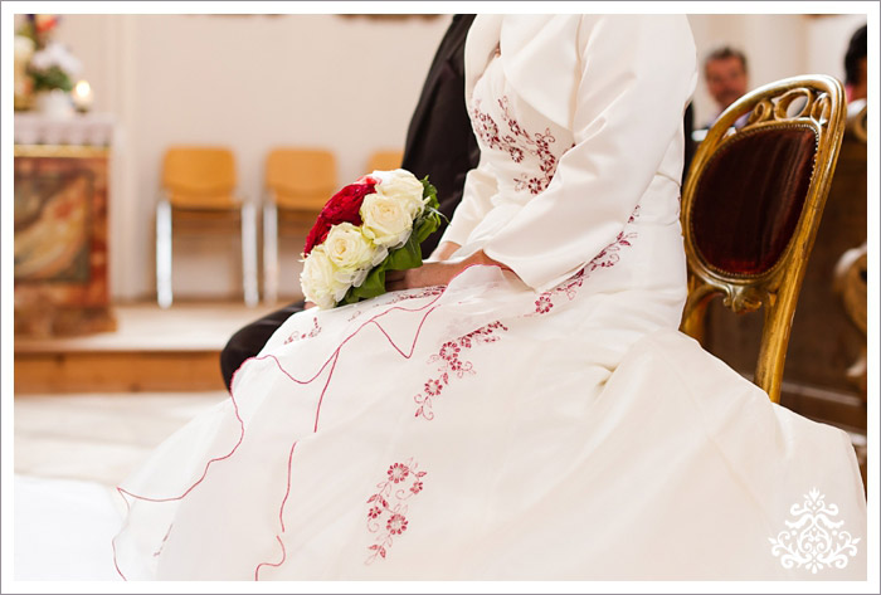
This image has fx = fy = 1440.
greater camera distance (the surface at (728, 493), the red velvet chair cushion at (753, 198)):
The red velvet chair cushion at (753, 198)
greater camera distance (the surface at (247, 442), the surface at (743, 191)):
The surface at (743, 191)
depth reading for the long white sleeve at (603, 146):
2.19 meters
